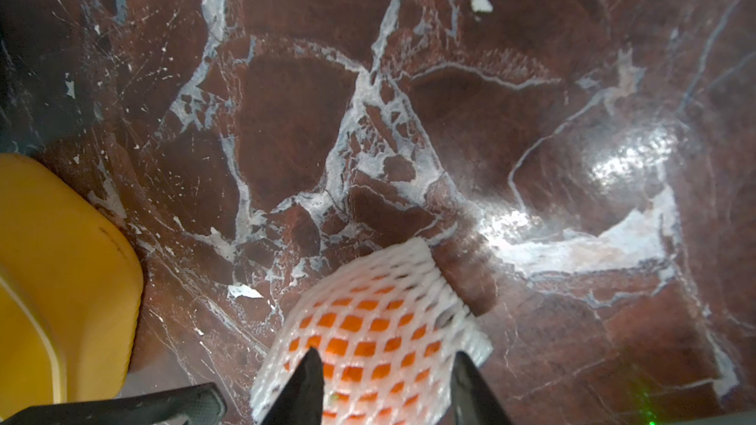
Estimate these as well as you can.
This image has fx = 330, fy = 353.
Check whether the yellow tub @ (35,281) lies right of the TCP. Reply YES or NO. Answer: NO.
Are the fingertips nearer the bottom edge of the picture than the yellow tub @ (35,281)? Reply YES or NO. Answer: YES.
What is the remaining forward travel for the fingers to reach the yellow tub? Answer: About 3.0 inches.
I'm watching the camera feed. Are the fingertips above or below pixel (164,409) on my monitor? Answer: Above.
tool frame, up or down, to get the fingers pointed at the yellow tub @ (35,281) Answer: Down.
